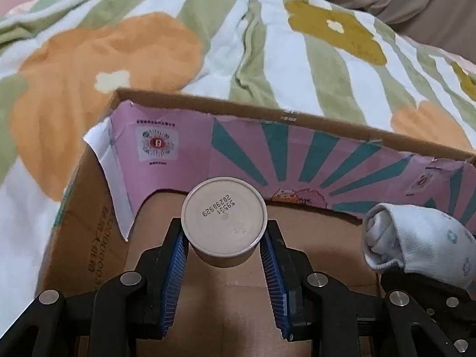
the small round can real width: 0.03 meters
